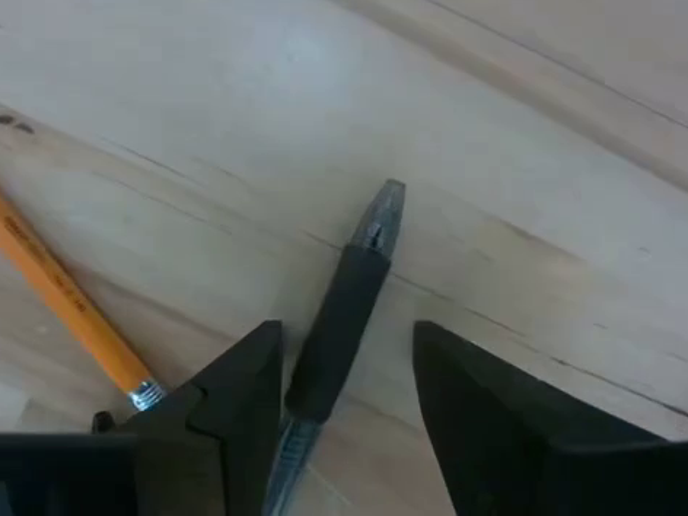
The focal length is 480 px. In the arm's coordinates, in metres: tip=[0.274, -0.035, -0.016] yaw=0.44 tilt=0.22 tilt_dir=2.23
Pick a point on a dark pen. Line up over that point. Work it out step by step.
Dark pen: pixel (337, 319)
Where the gripper would land: (349, 337)
Offset right in the image ≈ -0.004 m
Offset up in the image ≈ 0.006 m
Image right, in the arm's axes = (cos(yaw), sin(yaw)) = (cos(0.44), sin(0.44)) = (0.905, 0.426)
Image up, in the arm's axes = (-sin(yaw), cos(yaw)) = (-0.426, 0.905)
Move = offset right · image right + offset up · image up = -0.004 · (0.905, 0.426) + 0.006 · (-0.426, 0.905) = (-0.006, 0.004) m
Target = tip + move = (0.274, -0.035) + (-0.006, 0.004) = (0.268, -0.031) m
Distance to move = √((-0.006)² + 0.004²) = 0.007 m
Lined up already (within 0.02 m)? 0.007 < 0.02, so yes
